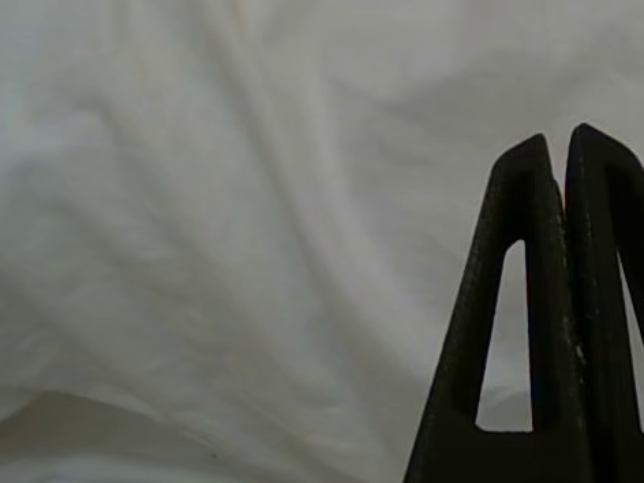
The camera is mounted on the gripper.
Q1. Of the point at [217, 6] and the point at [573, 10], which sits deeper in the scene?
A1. point at [217, 6]

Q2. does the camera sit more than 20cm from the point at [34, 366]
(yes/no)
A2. yes

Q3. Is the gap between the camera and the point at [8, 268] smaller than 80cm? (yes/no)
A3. yes

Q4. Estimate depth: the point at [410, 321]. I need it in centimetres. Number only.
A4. 29.5

